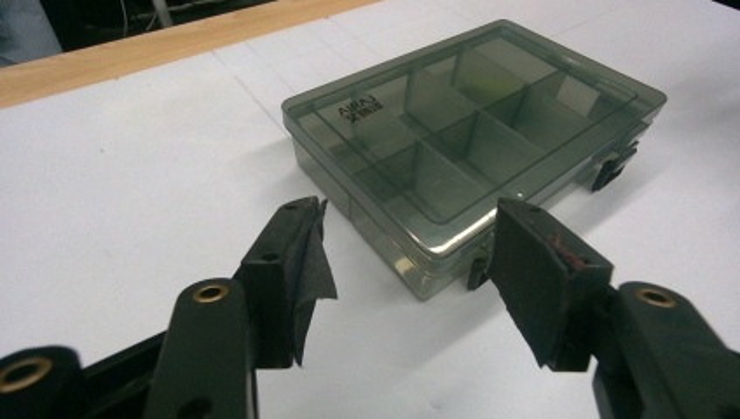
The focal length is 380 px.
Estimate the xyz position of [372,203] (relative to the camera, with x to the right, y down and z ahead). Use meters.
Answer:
(0.001, -0.003, 0.177)

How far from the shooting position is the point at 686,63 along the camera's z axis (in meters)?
0.351

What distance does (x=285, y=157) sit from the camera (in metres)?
0.257

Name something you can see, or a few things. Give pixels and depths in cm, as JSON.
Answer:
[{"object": "box", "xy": [475, 138], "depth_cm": 24.0}]

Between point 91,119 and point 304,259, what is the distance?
27.3cm

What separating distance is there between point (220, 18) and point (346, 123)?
0.987ft

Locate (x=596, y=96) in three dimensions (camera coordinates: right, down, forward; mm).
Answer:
(151, -76, 253)

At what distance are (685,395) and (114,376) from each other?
85 mm

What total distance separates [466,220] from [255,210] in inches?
4.99

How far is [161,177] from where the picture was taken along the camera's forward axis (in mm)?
242

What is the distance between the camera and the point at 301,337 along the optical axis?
0.085 m

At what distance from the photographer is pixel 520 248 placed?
87mm

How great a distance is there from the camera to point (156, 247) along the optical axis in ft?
0.692

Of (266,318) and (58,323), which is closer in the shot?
(266,318)

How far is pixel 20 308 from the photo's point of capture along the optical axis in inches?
7.40

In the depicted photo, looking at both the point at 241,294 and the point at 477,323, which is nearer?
the point at 241,294

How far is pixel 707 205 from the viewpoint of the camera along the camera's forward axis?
24.5cm
